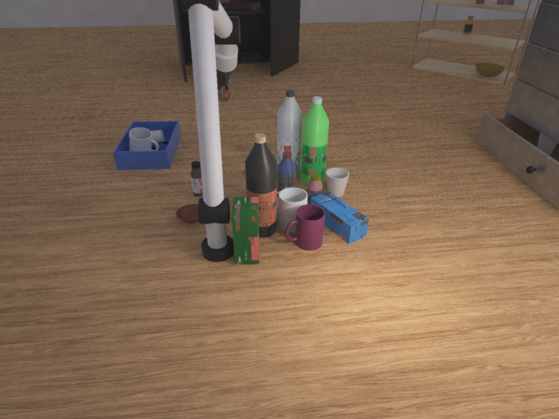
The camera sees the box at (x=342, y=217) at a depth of 122 cm.
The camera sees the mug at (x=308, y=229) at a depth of 115 cm.
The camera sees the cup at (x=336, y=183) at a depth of 140 cm.
